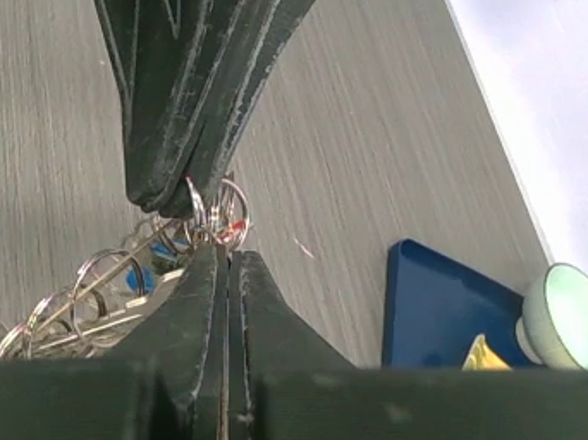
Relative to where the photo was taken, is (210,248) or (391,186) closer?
(210,248)

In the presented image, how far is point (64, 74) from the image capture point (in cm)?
49.4

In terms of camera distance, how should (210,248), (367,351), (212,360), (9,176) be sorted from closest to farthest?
(212,360), (210,248), (9,176), (367,351)

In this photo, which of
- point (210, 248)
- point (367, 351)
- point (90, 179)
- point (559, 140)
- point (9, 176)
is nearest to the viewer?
point (210, 248)

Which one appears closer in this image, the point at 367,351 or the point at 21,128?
the point at 21,128

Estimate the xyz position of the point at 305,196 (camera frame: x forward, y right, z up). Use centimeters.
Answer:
(58.3, 0.9, 2.0)

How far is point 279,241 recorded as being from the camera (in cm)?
54.6

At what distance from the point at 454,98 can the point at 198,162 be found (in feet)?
2.22

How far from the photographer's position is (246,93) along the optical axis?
0.15m

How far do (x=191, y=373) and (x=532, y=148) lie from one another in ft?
2.59

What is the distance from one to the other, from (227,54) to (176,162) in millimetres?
26

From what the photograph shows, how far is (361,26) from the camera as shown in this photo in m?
0.74

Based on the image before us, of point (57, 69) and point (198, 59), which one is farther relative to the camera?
point (57, 69)

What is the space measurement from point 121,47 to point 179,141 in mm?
36

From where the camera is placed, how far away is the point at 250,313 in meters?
0.10

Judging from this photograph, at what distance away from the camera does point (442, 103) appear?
2.501 feet

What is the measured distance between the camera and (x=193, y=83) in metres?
0.14

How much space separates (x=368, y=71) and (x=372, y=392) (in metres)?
0.70

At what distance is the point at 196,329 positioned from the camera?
9.3 centimetres

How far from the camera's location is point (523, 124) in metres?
0.81

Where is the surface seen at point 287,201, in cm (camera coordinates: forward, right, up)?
(56.9, -0.6, 1.6)

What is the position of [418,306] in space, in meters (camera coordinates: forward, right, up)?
(0.601, 0.108, -0.075)

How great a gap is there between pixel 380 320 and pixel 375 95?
0.25 metres
